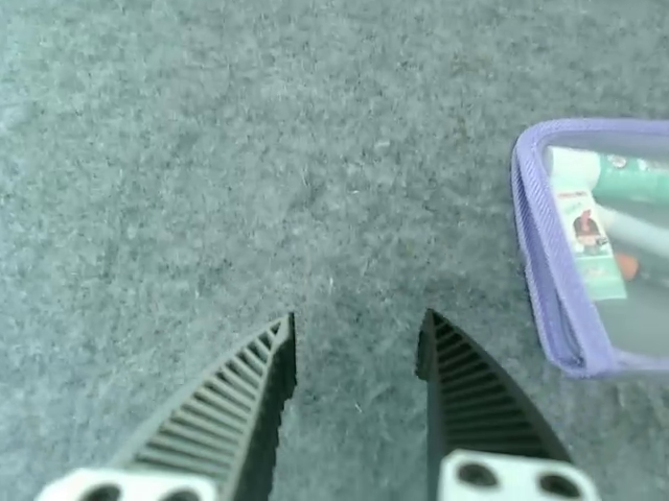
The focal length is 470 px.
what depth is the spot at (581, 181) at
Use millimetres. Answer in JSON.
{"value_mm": 208}

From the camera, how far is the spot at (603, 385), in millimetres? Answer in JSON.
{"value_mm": 188}

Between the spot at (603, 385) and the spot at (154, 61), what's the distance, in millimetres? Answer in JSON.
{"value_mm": 250}

